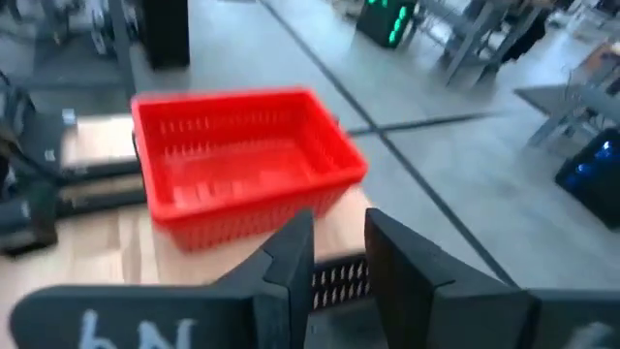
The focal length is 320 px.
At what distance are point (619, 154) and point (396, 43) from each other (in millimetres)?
1845

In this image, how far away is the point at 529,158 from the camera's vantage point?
2037 millimetres

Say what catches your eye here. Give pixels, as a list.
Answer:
- red basket (243, 165)

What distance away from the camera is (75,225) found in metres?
0.362

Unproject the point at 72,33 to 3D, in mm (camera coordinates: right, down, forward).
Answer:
(-1198, -719, 1567)

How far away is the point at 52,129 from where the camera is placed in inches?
16.28

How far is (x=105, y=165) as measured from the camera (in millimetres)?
403

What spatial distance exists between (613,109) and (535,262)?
1.140 meters

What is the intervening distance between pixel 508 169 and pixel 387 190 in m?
0.915

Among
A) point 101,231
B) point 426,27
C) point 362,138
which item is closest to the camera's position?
point 101,231

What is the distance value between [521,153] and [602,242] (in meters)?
0.674

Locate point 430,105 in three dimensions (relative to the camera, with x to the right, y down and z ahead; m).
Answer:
(0.869, -0.509, 2.253)

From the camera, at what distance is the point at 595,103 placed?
6.152 feet

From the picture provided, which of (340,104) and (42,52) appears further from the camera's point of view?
(340,104)

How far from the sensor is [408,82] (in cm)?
242.5

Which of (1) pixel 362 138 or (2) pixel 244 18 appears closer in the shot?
(1) pixel 362 138

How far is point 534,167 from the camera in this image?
1.975 metres

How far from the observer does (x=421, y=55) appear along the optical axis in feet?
9.455
